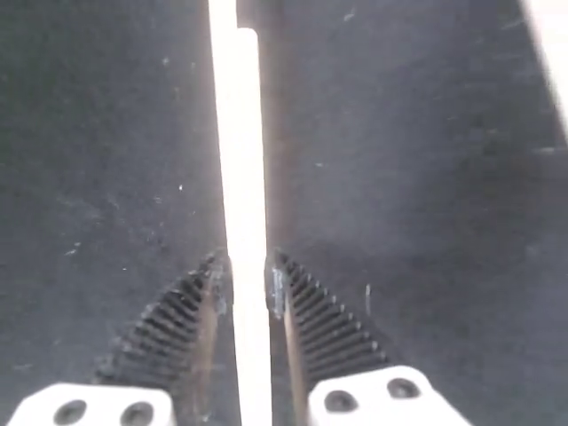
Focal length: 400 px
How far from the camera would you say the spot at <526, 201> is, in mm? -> 153
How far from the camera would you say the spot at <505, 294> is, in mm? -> 167
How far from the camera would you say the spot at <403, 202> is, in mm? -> 149
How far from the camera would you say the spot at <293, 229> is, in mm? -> 148
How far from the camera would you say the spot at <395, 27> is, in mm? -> 128
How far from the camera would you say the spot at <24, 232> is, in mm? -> 139
